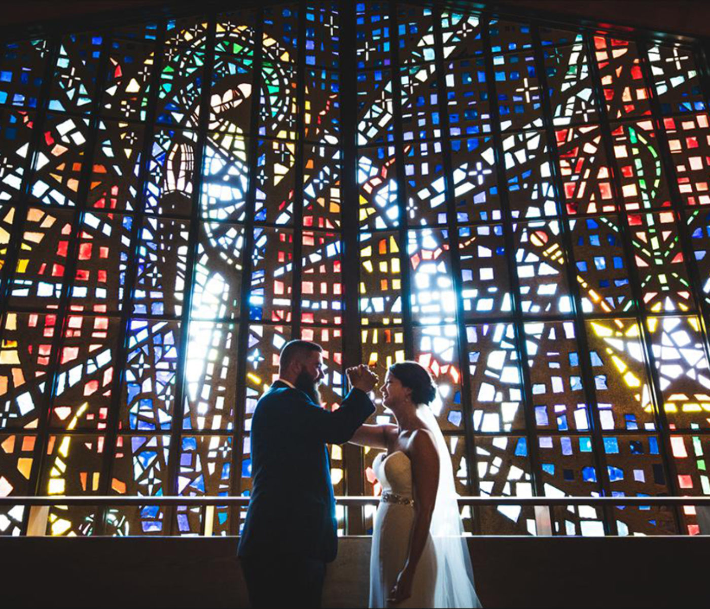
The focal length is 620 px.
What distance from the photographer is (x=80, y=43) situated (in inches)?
225

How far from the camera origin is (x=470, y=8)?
6.15m

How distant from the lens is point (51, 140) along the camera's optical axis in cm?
529

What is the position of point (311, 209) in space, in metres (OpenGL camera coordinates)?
(-0.38, 0.83, -5.45)

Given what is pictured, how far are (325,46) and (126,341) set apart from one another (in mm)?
3420

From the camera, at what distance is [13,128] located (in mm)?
5254

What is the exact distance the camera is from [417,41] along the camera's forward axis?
612 cm

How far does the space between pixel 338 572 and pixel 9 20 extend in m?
5.00

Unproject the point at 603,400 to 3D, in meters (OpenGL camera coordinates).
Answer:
(1.89, -0.72, -4.72)

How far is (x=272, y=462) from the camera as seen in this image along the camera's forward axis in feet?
7.39

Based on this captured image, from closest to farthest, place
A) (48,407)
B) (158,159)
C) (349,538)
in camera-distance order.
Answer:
(349,538) < (48,407) < (158,159)

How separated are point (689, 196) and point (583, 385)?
76.0 inches

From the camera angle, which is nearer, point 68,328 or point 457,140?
point 68,328

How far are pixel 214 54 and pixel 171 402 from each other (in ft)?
11.0

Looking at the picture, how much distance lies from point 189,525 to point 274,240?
2.34 meters

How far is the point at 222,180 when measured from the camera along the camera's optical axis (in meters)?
5.44

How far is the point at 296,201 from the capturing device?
214 inches

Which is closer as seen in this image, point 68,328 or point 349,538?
point 349,538

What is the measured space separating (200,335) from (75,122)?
223 centimetres

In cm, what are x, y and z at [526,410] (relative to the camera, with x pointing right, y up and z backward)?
(130, -80, -473)

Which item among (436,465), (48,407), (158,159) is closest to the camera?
(436,465)

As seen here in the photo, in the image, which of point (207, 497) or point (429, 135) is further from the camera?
point (429, 135)

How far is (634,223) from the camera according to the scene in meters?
5.20
